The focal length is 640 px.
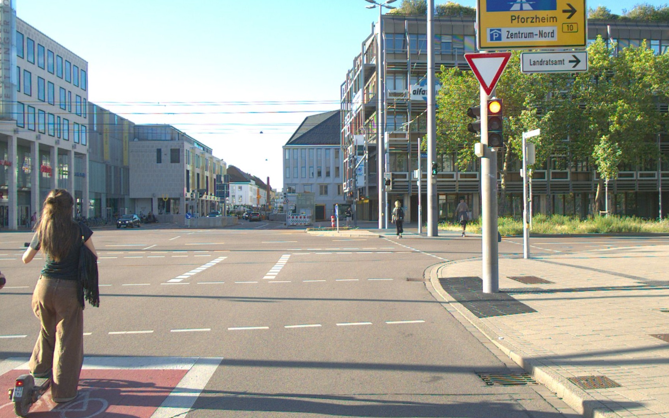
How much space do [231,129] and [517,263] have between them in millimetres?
23658

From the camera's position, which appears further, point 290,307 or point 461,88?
point 461,88

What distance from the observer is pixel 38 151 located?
72.0m

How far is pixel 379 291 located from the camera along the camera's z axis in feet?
37.8

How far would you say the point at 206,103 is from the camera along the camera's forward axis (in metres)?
33.9

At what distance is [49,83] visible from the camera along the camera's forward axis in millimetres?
74971

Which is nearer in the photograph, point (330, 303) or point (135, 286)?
point (330, 303)

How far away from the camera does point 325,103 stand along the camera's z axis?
3439 centimetres

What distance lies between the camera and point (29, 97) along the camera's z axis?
69.9 meters

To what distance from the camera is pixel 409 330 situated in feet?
25.9

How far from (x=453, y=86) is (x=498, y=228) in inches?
1115

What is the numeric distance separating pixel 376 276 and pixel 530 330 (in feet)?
20.8

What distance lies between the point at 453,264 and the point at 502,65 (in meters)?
6.82

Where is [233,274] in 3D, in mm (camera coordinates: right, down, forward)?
(-2251, 1399, 14299)

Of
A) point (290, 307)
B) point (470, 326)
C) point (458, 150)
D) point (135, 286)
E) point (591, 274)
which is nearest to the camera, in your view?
point (470, 326)

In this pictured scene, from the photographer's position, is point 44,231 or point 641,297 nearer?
point 44,231

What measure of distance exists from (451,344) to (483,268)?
8.31 m

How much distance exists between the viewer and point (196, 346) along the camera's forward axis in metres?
6.91

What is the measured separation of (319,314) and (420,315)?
4.67 ft

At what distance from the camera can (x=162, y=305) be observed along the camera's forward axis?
32.1 ft

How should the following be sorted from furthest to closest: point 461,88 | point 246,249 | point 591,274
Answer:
point 461,88
point 246,249
point 591,274

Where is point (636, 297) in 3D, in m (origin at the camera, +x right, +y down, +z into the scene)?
(4.72, 1.32, 9.80)

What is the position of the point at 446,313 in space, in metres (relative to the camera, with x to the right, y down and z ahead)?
(1.60, 1.43, 9.11)
